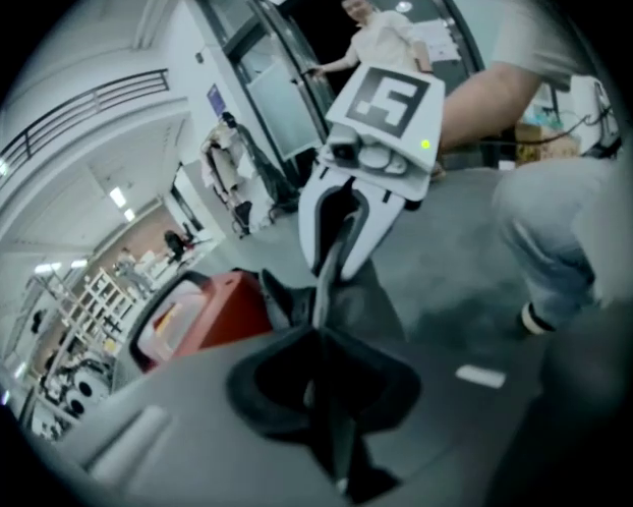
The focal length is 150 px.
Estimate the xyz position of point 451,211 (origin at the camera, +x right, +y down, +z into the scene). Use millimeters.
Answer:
(801, -249, 718)

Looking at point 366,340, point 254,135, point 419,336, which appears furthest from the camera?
point 254,135

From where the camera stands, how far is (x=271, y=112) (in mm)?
1522

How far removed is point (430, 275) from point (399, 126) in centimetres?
59.4

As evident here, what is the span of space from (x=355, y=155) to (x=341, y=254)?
0.089m

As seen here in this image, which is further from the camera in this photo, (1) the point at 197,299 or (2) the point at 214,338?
(1) the point at 197,299

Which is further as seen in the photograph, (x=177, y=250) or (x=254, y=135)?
(x=177, y=250)

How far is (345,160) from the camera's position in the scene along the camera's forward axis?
122 mm

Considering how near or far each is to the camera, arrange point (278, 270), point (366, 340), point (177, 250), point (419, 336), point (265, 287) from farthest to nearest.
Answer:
point (177, 250) > point (278, 270) > point (419, 336) > point (265, 287) > point (366, 340)

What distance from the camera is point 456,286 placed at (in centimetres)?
42.3

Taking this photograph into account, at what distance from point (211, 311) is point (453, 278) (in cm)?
68.5

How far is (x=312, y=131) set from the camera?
163.3 centimetres

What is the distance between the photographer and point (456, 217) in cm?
66.4

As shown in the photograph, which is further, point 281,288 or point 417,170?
point 281,288

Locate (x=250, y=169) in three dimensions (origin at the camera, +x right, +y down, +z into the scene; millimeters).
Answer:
(-775, -989, 1591)

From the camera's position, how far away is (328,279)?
0.135 meters

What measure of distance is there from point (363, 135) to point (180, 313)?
28.0 centimetres

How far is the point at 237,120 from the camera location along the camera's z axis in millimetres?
1348

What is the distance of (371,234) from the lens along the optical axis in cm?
13.0

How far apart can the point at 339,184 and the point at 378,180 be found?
0.036 m

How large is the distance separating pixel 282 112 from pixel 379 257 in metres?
2.118

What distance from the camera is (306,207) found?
0.154m

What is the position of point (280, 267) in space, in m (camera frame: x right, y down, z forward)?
(-0.230, 0.088, 0.959)
